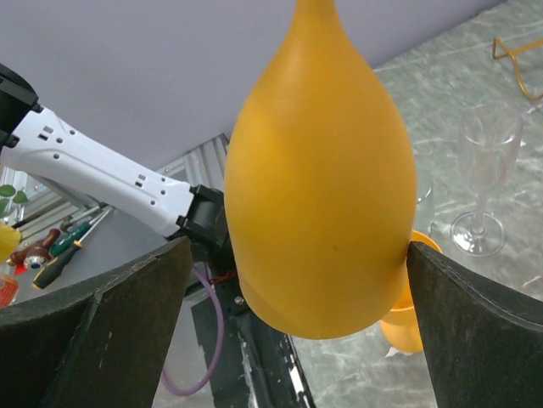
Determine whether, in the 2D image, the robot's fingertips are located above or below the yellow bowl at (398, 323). above
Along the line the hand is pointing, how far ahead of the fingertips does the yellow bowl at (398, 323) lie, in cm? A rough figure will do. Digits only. 6
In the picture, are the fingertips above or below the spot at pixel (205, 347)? above
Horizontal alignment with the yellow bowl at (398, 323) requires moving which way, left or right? right
